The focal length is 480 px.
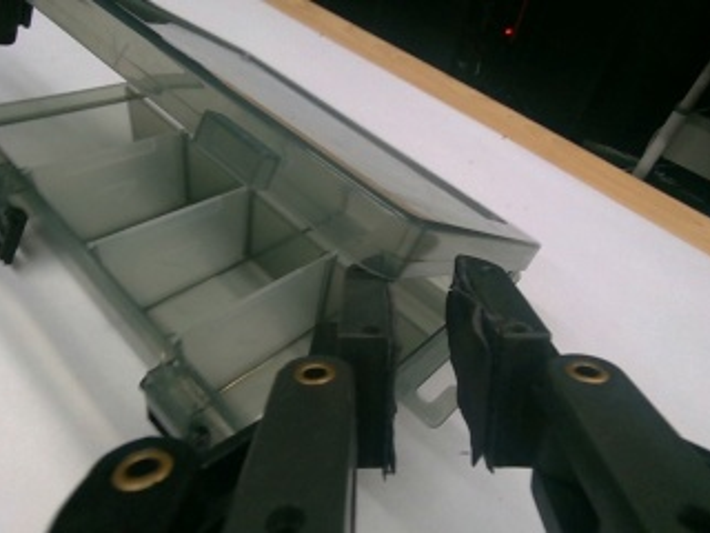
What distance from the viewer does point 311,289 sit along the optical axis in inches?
7.03

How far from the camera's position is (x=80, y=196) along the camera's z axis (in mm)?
202

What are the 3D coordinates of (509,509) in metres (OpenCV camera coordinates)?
(0.054, 0.084, 0.164)

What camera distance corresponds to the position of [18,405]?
0.163 m

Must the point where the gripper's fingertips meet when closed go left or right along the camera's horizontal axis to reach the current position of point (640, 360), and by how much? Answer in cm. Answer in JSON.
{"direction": "right", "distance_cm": 12.3}

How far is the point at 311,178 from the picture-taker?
0.347 ft

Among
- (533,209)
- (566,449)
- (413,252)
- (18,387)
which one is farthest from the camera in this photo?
(533,209)

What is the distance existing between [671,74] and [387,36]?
95.6cm

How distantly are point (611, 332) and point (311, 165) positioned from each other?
0.648ft

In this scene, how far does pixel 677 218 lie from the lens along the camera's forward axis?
365 mm

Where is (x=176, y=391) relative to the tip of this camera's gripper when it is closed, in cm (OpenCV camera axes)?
(-6.3, 2.8, 2.1)

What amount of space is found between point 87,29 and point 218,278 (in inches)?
4.02

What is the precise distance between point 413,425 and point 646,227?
23.1 centimetres

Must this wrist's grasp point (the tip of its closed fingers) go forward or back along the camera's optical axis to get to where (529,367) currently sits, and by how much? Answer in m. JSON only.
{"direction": "back", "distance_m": 0.038}

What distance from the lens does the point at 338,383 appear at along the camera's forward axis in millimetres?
67

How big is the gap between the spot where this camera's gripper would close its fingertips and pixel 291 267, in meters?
0.101

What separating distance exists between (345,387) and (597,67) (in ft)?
5.337

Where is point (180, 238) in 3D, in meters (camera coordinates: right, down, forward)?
(-0.066, -0.011, 0.186)

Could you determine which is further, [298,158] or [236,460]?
[298,158]

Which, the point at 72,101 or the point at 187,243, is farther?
the point at 72,101

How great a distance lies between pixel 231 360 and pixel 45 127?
0.142 meters

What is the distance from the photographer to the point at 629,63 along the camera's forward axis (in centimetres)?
145.2

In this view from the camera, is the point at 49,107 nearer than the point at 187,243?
No

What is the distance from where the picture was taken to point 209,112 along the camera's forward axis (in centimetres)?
12.7

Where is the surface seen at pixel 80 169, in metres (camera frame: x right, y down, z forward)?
(-0.108, -0.038, 0.195)

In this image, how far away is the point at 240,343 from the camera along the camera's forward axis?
0.544 feet

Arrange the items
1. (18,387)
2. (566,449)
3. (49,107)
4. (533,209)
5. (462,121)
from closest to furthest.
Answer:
(566,449) < (18,387) < (49,107) < (533,209) < (462,121)
